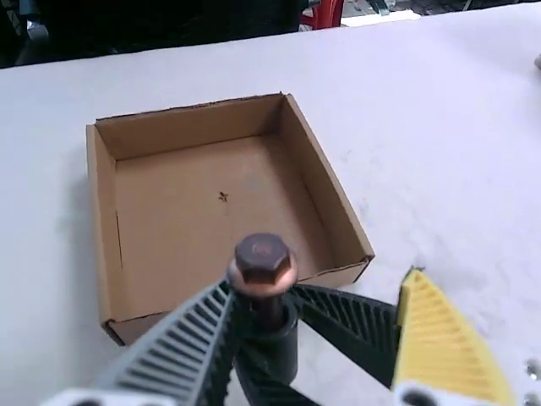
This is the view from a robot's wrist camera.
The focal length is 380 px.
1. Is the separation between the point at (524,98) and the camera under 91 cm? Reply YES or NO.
YES
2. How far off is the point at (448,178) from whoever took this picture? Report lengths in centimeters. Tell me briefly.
Estimated at 35.5 cm.
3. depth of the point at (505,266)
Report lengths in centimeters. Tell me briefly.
I'd say 30.2 cm.
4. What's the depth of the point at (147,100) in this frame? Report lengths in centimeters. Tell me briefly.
That's 41.3 cm.
